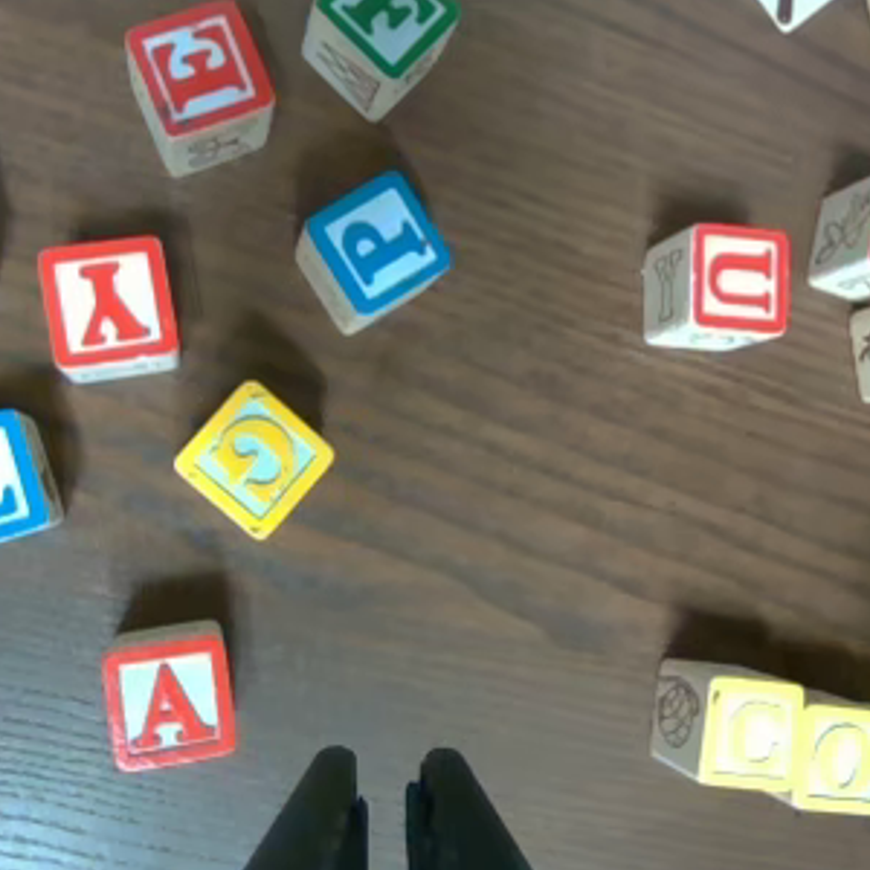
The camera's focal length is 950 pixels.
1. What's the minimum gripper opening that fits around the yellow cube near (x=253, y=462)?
roughly 3.0 cm
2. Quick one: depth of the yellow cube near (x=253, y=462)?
Around 23.8 cm.
